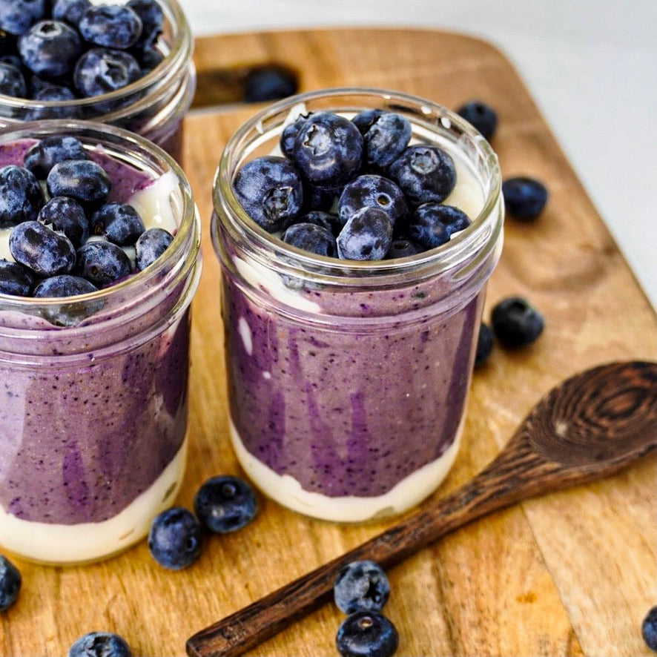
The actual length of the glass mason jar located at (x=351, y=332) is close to 11 centimeters.
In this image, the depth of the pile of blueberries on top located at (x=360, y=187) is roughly 39 centimeters.
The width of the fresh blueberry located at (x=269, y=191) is 2 centimeters.
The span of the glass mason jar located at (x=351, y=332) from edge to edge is 6 centimeters.
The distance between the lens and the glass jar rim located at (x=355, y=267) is 38 centimeters.
